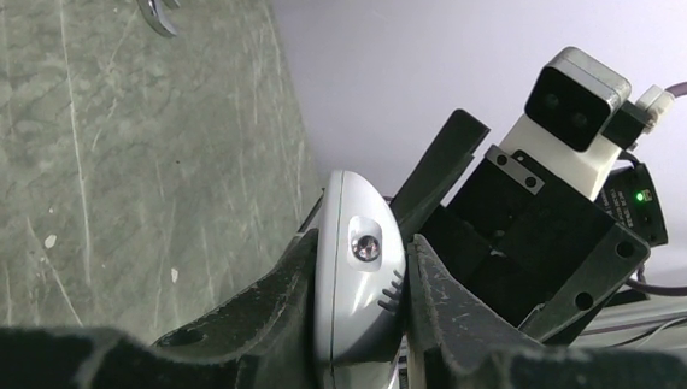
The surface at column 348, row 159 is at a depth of 0.793 m.
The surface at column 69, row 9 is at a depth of 0.313 m.
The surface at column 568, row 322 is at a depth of 0.227 m.
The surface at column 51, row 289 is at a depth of 0.264 m.
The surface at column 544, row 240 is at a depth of 0.263 m.
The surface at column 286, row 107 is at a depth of 0.690 m.
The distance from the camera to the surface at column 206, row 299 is 0.401 m.
